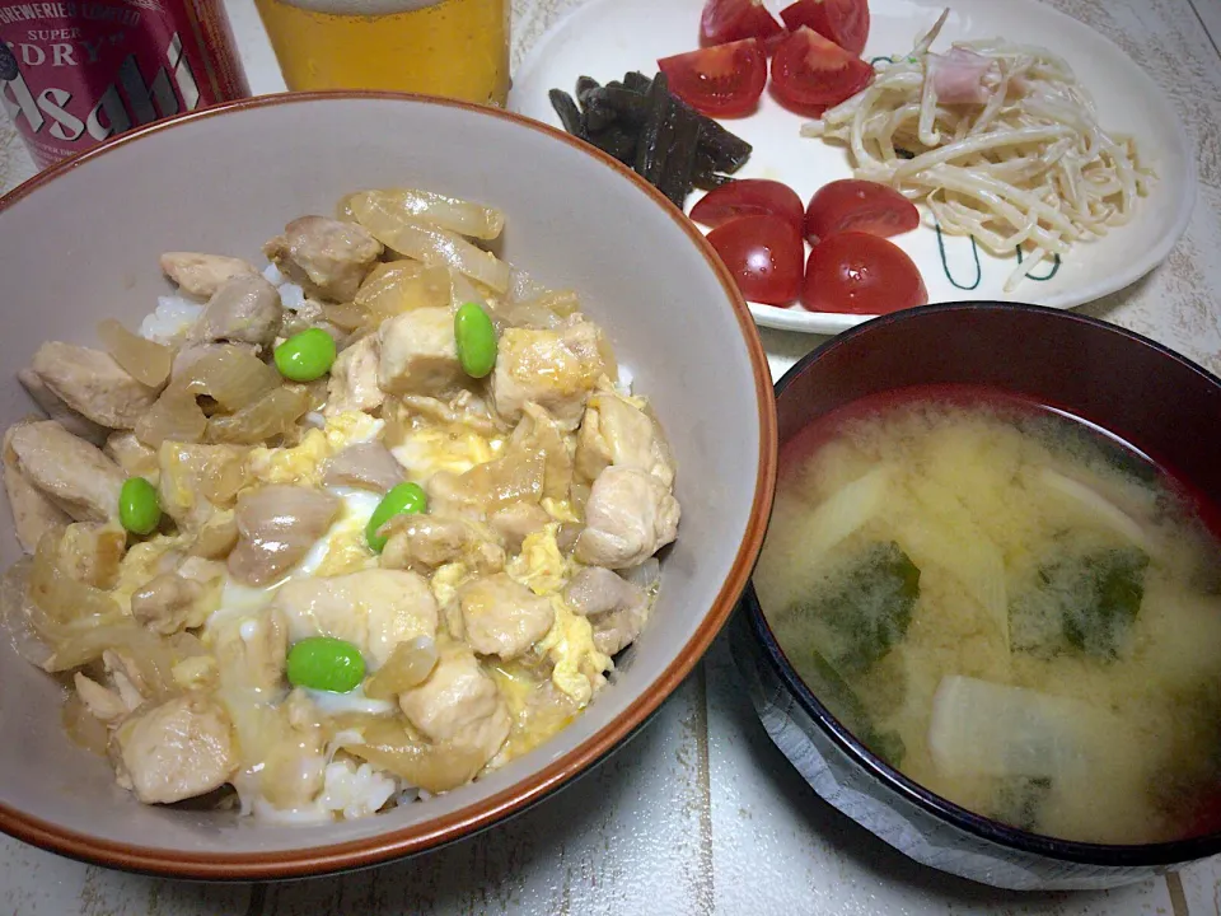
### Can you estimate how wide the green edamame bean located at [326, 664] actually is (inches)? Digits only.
0.4

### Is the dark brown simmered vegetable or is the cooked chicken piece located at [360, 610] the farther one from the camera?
dark brown simmered vegetable

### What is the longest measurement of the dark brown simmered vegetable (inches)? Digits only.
2.5

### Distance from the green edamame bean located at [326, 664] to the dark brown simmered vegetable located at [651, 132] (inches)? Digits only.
8.8

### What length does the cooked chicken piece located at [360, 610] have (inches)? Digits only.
1.2

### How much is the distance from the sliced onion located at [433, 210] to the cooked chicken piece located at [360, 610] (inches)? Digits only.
4.0

